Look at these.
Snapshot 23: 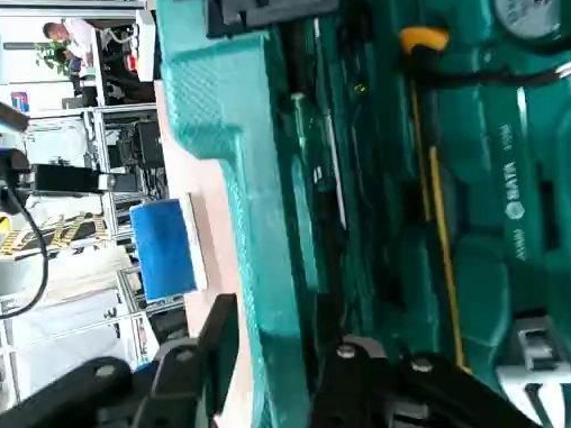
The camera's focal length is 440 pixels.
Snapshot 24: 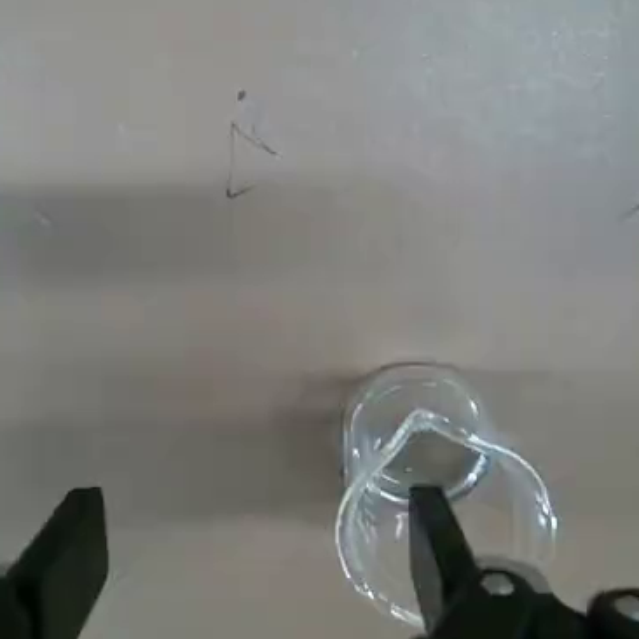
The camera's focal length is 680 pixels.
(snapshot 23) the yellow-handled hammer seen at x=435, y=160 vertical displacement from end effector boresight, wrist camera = Up: 0.04 metres
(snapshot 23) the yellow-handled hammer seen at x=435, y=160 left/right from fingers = Right: 0.09 metres
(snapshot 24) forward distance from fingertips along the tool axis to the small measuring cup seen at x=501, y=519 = 0.06 metres
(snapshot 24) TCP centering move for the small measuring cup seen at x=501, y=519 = Right: 0.07 metres; down: 0.03 metres
